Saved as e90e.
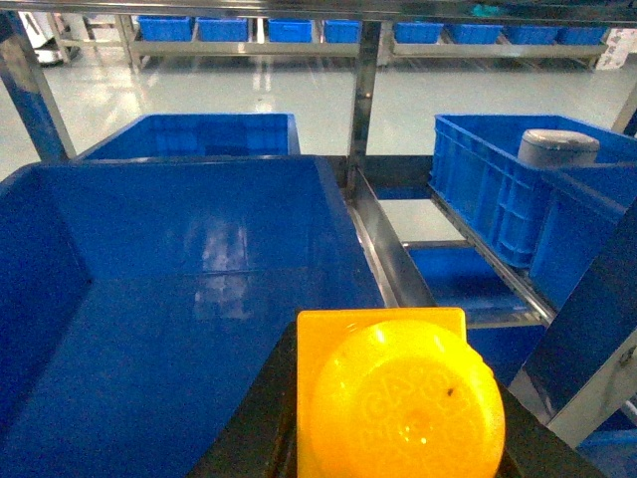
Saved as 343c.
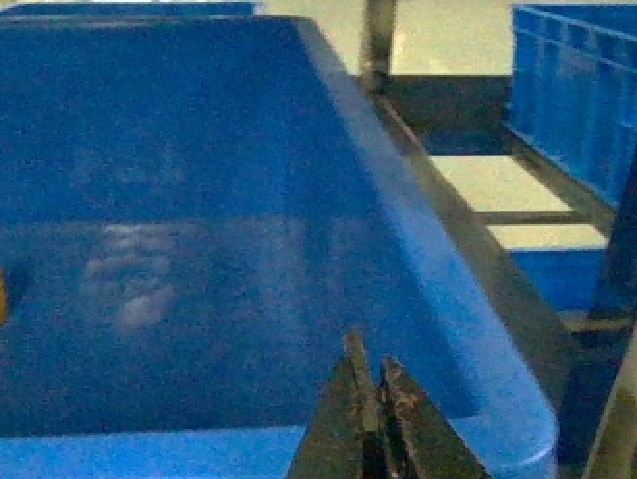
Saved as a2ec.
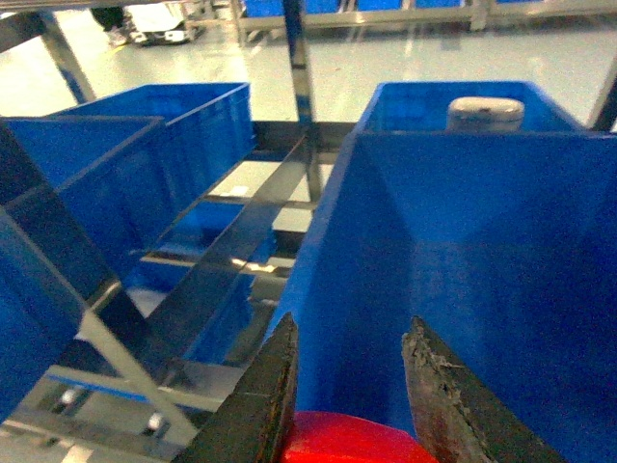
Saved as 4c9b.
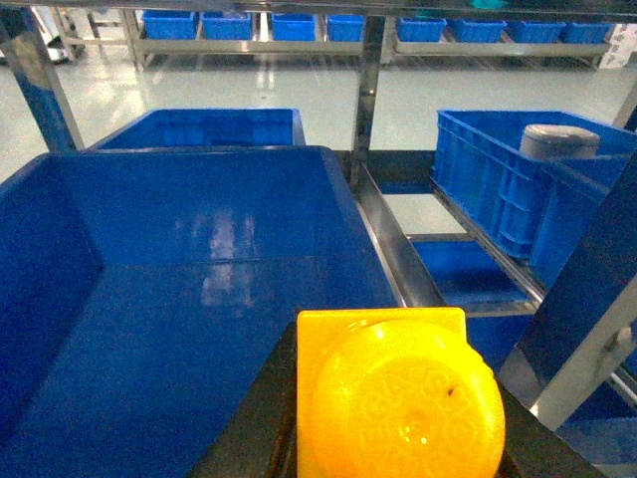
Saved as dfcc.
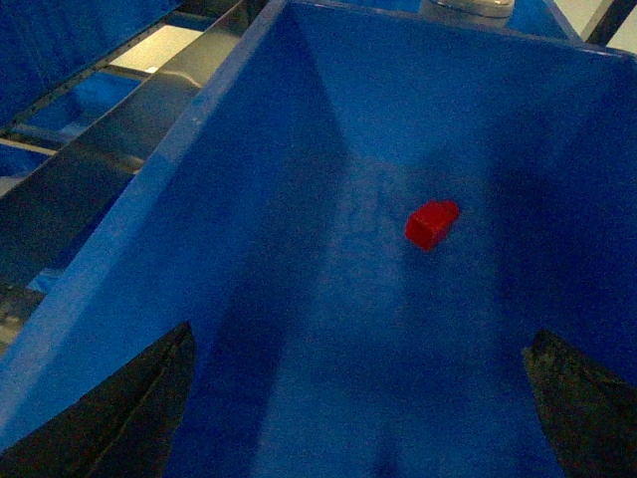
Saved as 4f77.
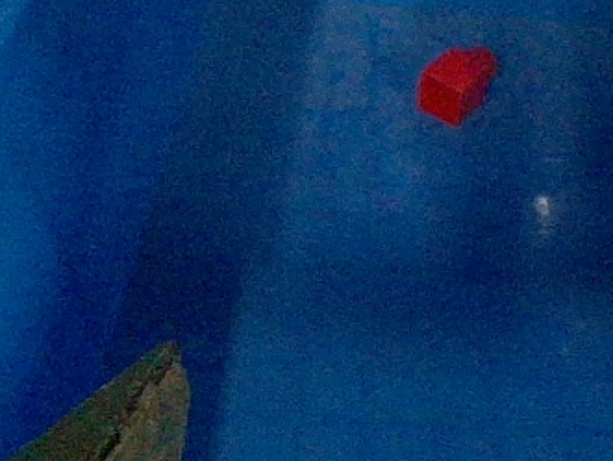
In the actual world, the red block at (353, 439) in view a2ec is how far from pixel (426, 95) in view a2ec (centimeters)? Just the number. 92.9
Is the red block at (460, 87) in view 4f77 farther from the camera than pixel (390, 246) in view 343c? yes
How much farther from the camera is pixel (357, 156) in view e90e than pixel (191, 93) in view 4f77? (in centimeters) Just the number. 45.0
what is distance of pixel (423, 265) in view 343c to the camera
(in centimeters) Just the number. 25.0
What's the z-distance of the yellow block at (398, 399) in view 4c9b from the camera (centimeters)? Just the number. 6.1
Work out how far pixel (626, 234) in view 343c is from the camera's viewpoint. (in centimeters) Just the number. 31.1
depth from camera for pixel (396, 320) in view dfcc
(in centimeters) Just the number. 36.3
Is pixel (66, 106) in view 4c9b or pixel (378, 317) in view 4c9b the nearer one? pixel (378, 317) in view 4c9b
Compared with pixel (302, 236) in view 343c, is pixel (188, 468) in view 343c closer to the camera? yes
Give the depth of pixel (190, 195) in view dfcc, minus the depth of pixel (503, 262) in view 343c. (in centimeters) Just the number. -30.5
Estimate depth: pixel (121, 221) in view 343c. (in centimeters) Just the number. 64.1
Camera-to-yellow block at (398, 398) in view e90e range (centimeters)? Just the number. 6.0
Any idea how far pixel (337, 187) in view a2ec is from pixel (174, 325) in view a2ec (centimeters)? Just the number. 25.5
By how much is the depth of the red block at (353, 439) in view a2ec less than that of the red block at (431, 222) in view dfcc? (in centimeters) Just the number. 32.5
